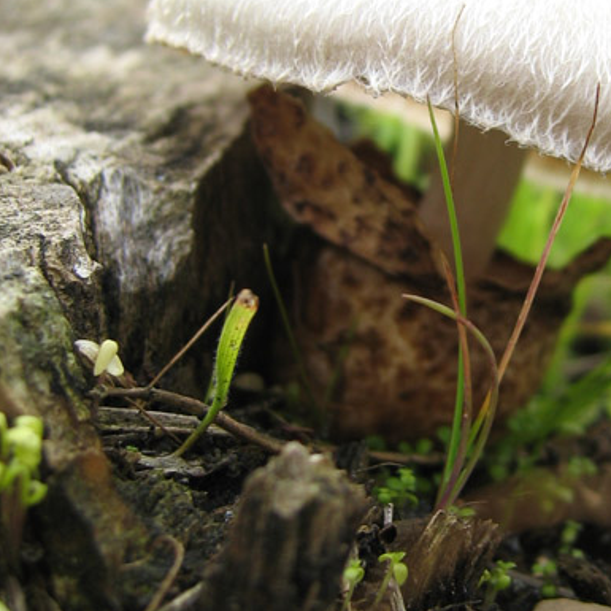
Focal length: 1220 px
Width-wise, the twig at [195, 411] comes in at 0.2 centimetres.
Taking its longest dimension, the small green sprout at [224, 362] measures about 2.2 centimetres.
